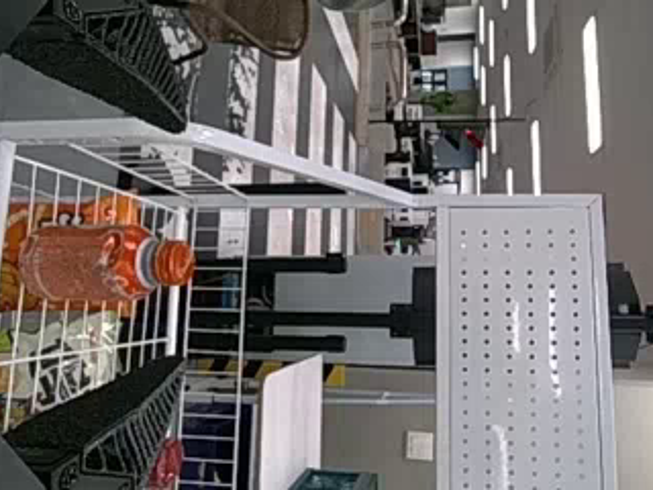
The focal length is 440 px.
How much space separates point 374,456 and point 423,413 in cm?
31.0

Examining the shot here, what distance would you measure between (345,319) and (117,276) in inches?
44.13

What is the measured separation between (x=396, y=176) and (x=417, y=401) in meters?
6.355

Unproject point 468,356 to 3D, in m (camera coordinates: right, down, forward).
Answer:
(0.164, 0.129, 0.499)

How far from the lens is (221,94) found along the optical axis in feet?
8.447

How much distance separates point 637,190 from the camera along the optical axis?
2.952 meters

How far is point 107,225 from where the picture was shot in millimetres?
387

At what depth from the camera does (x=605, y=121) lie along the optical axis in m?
3.537

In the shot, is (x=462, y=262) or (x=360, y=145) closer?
(x=462, y=262)

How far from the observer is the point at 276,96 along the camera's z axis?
342.3cm

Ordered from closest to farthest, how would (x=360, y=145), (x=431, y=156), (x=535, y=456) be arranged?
1. (x=535, y=456)
2. (x=360, y=145)
3. (x=431, y=156)

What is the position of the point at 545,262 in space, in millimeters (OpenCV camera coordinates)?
(254, 20, 492)

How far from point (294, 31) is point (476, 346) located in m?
1.635

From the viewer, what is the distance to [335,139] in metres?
5.195

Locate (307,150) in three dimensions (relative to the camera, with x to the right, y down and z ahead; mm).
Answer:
(-173, -890, 4164)

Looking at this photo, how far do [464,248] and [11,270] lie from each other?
0.493 metres

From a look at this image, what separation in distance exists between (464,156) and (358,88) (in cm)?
250.6

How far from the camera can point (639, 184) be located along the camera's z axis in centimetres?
291.8

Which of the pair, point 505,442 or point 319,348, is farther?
point 319,348

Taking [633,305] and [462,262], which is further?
[633,305]

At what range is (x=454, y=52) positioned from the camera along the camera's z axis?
8403mm

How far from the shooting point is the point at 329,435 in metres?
2.137

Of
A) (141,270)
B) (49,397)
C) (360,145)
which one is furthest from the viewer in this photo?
(360,145)
